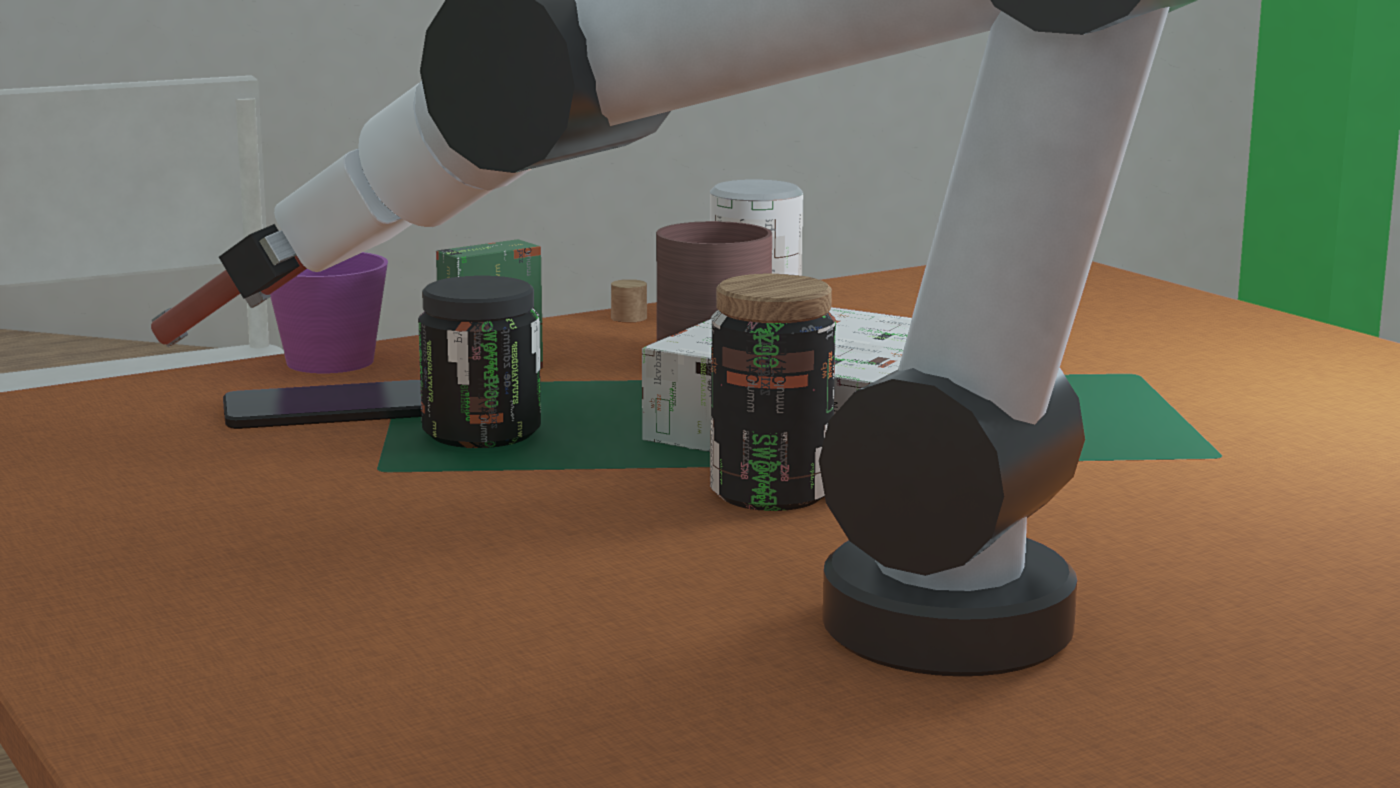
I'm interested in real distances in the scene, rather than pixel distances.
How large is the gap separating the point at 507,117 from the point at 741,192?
584mm

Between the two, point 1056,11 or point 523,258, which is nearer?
point 1056,11

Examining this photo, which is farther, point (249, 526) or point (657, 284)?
point (657, 284)

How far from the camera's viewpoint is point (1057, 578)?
998mm

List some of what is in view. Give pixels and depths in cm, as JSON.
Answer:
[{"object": "cylinder", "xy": [629, 300], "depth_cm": 163.4}, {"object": "jar", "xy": [479, 361], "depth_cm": 129.2}]

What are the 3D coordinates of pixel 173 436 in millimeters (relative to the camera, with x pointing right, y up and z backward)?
(-347, -28, -1336)

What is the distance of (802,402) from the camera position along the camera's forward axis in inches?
46.36

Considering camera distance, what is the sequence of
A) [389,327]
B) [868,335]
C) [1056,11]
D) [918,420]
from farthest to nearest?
[389,327]
[868,335]
[918,420]
[1056,11]

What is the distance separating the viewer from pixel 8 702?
93.7 cm

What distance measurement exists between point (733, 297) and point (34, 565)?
1.363 ft

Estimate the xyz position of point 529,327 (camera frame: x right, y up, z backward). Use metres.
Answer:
(-0.110, 0.043, -1.307)

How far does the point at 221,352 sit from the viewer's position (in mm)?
2921

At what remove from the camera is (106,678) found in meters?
0.963

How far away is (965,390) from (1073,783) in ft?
0.626

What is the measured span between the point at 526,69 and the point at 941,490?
29.3cm

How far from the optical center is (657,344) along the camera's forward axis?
1.322m

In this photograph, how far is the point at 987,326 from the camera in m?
0.937

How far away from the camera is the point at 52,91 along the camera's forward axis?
2732 mm
